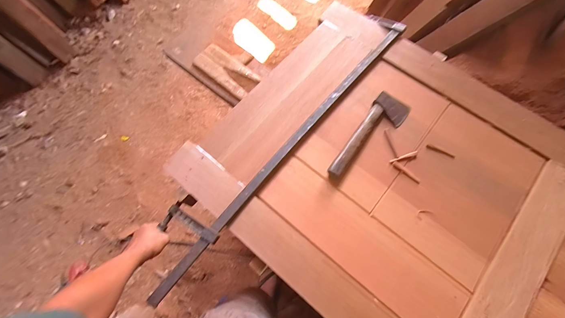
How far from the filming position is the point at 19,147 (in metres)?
1.679

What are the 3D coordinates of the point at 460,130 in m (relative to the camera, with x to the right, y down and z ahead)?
(0.520, -0.084, 0.767)

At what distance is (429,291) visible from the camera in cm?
62.3

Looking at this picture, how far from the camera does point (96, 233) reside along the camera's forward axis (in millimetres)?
1466

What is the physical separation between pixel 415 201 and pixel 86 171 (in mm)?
1738

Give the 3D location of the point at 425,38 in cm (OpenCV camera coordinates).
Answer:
(66.2, -55.2, 121.4)

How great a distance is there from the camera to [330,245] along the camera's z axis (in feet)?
2.233

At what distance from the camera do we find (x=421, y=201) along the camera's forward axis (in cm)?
70.0

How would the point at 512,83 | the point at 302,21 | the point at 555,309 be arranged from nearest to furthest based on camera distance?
the point at 555,309, the point at 512,83, the point at 302,21

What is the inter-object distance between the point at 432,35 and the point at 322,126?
2.733ft

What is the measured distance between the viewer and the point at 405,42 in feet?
2.869

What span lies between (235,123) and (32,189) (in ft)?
5.100

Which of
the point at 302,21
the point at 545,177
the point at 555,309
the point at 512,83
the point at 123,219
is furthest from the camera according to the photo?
the point at 302,21

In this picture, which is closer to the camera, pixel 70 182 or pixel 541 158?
pixel 541 158

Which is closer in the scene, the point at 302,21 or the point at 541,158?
the point at 541,158

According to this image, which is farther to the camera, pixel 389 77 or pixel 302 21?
pixel 302 21

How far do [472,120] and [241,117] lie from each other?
683 millimetres

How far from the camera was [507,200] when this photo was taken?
69.7cm

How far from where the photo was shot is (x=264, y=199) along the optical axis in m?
0.712

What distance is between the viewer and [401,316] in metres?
0.610

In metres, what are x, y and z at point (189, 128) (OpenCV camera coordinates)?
(-0.568, -0.187, 1.648)

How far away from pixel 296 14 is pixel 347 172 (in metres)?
1.522

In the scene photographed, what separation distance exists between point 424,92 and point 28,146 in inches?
87.35
